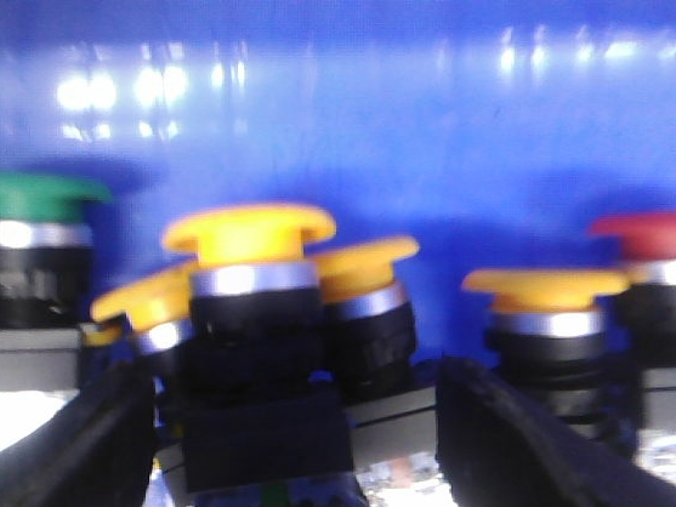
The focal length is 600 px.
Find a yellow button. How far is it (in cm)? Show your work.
Location: (256, 233)
Edge pixels: (163, 242), (336, 227)
Span in the image = √((336 - 163)² + (242 - 227)²) = 174 px
Actual span ≈ 3.6 cm
Depth = focal length · actual span / span in the image = 600 · 3.6 / 174 = 12.4 cm
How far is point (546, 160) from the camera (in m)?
0.17
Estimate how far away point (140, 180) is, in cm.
17.0
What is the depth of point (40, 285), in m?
0.14
